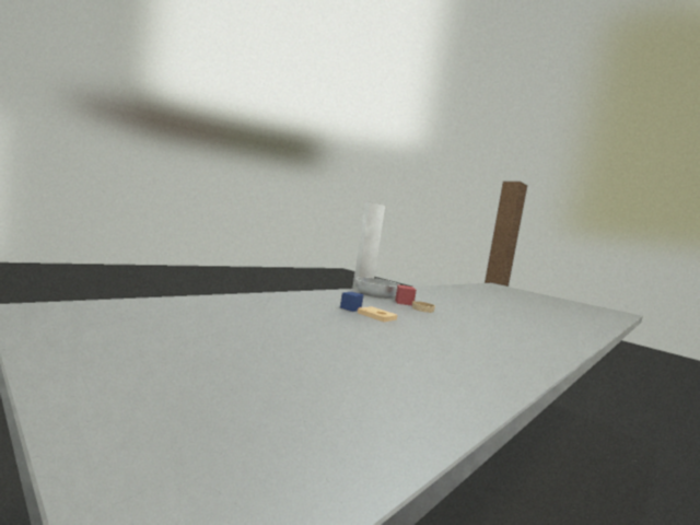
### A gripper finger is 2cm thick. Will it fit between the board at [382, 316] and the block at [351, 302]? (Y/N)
N.

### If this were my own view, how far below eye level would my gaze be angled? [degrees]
6°.

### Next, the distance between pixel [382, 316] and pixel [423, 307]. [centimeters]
20cm.

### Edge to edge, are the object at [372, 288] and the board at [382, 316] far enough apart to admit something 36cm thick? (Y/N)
N.

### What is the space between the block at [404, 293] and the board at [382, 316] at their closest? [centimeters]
16cm.

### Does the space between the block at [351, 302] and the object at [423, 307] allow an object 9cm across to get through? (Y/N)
Y.

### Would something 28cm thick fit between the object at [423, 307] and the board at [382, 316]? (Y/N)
N.

